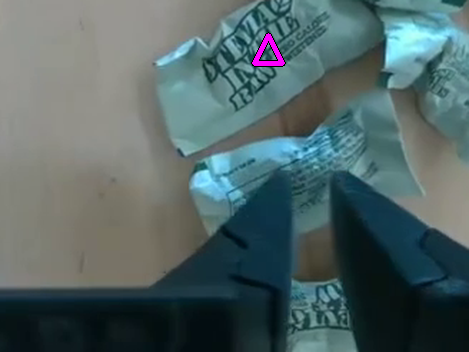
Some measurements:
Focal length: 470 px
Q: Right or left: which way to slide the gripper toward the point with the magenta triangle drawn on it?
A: left
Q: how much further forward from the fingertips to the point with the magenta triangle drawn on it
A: 18 mm
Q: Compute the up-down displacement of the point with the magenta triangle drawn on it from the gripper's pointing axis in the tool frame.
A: up 31 mm
